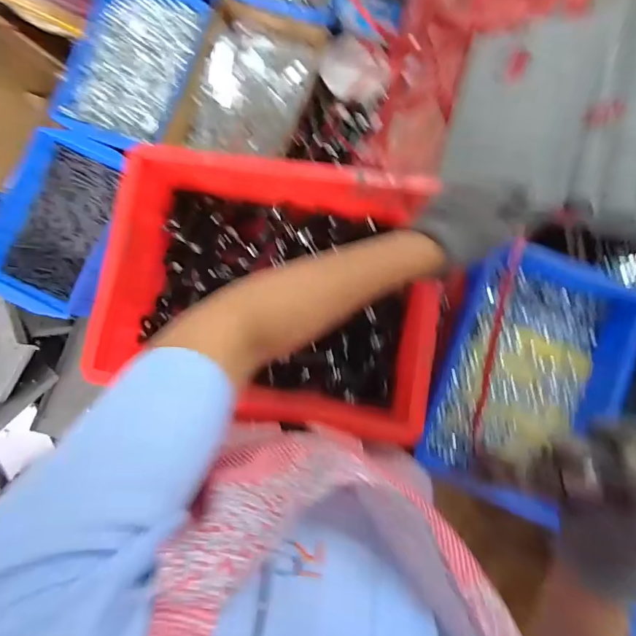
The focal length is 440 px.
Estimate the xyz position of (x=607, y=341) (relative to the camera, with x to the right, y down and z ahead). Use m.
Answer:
(0.367, 0.024, 0.598)

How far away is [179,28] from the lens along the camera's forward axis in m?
0.603

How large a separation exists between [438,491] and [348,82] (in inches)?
33.02

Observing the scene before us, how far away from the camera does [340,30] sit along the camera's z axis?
0.617 metres

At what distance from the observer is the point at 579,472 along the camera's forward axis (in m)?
0.355

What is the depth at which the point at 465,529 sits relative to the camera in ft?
3.131

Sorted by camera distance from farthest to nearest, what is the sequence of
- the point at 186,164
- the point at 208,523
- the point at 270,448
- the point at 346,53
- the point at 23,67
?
1. the point at 23,67
2. the point at 346,53
3. the point at 186,164
4. the point at 270,448
5. the point at 208,523

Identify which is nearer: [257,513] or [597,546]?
[257,513]

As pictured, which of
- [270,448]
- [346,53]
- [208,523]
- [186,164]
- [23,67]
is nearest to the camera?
[208,523]

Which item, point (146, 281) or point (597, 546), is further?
point (146, 281)

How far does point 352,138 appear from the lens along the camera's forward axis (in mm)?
645

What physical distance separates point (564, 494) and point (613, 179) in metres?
0.388

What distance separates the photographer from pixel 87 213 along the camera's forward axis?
65.2 centimetres

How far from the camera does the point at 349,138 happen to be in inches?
25.32

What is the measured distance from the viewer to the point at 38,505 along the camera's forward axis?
19.3 cm

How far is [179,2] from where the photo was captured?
23.75 inches

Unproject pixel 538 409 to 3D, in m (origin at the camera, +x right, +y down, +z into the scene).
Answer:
(0.286, 0.115, 0.614)

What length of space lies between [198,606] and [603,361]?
0.593 meters

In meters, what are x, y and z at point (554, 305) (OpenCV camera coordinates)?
(0.320, -0.022, 0.629)

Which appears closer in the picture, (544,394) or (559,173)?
(559,173)

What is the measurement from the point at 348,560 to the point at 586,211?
0.491 metres

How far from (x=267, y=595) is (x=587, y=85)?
630 millimetres

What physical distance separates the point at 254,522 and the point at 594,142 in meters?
0.557
